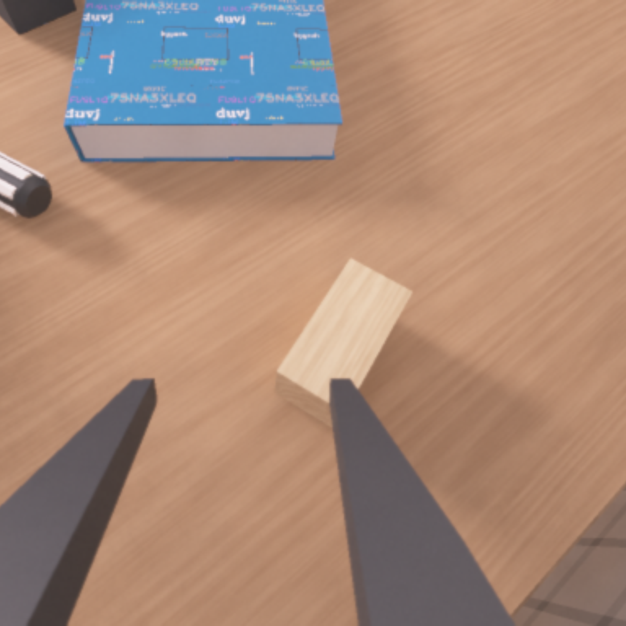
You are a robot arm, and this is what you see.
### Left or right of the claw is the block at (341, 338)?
Right.

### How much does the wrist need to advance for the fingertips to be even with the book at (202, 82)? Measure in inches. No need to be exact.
6 in.

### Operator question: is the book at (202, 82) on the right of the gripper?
No.

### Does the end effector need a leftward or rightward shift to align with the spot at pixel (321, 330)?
Right.

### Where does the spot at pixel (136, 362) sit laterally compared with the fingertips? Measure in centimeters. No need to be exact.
5 cm left.

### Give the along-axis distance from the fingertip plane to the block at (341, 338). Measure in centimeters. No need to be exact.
4 cm.

